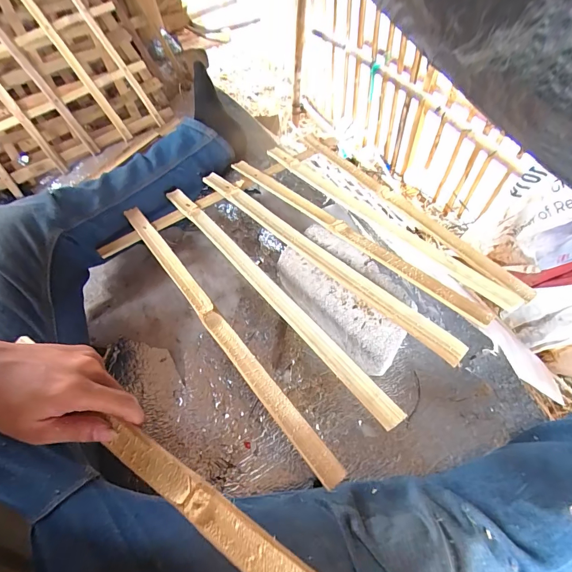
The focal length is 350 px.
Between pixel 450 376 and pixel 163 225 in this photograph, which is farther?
pixel 163 225

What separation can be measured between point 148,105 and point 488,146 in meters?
0.991

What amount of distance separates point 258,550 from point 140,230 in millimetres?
482

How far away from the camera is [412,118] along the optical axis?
1.371 metres

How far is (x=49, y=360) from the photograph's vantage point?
0.952 feet

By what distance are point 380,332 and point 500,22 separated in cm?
81.1

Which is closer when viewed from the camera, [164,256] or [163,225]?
[164,256]

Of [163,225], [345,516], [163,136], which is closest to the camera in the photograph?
[345,516]

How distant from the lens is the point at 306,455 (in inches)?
14.12

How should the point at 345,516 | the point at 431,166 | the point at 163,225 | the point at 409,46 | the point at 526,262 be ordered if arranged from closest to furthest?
the point at 345,516 < the point at 163,225 < the point at 526,262 < the point at 409,46 < the point at 431,166

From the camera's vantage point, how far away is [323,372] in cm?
53.5

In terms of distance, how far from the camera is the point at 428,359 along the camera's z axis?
0.533 metres

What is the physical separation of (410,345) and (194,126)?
59.2 centimetres

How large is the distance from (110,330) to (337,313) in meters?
0.368

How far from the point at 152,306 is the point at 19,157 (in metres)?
0.487

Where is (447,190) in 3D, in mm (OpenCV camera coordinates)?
(659, -388, 1411)

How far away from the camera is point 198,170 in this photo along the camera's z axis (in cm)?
67.9

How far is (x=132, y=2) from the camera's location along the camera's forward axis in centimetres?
87.5

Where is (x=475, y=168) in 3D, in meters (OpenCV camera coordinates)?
(0.679, -0.420, 1.240)

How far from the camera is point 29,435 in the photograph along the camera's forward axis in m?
0.269

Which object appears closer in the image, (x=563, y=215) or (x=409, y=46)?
(x=563, y=215)

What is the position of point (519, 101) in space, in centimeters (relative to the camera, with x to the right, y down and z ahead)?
(51.8, -40.8, 76.7)

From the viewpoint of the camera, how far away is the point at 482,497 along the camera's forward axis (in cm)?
36.9
